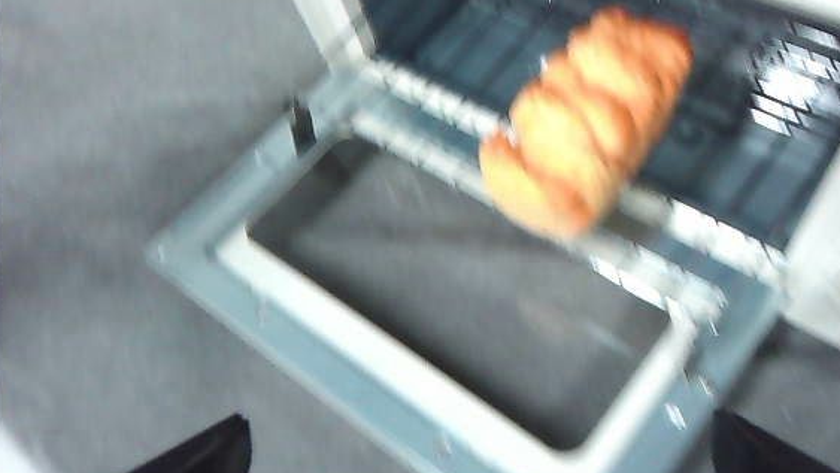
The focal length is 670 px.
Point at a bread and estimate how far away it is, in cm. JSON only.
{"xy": [590, 118], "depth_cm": 26.8}
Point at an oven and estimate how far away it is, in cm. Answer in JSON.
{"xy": [543, 378], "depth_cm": 35.2}
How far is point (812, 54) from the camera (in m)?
0.372
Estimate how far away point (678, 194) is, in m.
0.369
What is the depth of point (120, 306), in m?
0.412
